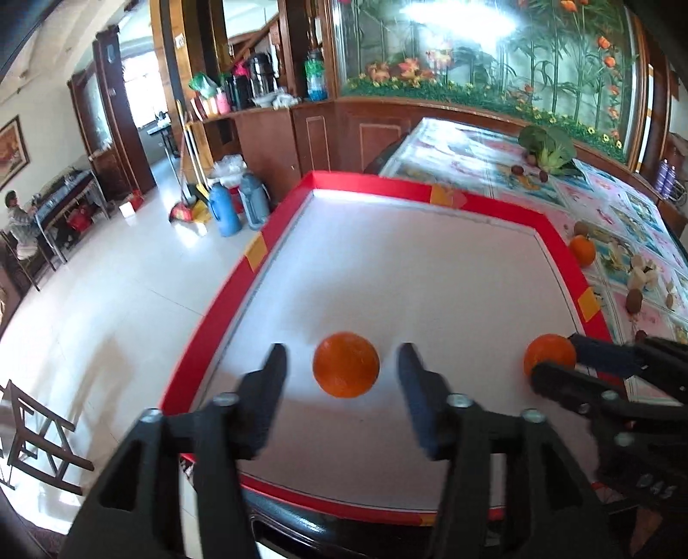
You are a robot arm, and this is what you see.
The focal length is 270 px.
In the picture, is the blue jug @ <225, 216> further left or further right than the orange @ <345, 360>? left
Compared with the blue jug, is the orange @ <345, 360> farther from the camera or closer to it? closer
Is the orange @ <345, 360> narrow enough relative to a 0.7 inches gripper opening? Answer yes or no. no
